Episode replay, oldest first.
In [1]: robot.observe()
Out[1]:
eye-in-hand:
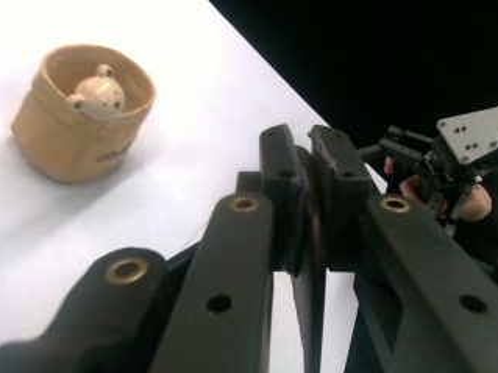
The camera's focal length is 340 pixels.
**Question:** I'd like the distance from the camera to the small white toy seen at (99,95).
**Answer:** 21.1 cm.

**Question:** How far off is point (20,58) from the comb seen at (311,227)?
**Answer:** 33.6 cm.

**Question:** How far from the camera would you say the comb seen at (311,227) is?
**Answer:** 9.0 cm.

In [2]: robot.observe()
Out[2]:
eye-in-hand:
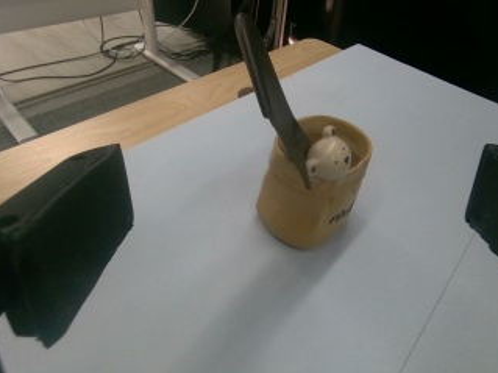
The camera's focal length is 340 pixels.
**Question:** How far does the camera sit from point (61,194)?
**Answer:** 6.6 cm.

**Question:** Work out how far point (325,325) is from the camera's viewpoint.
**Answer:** 22.9 cm.

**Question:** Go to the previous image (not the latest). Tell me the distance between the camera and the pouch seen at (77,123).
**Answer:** 23.1 cm.

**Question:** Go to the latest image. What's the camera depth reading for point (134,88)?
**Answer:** 166.0 cm.

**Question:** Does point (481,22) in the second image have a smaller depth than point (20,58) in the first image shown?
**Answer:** No.

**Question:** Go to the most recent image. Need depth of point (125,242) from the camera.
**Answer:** 26.9 cm.

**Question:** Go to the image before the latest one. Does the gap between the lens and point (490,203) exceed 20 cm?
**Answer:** Yes.

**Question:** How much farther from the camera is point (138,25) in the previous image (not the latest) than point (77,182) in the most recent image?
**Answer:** 36.5 cm.

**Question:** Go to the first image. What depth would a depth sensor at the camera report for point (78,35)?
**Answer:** 36.9 cm.

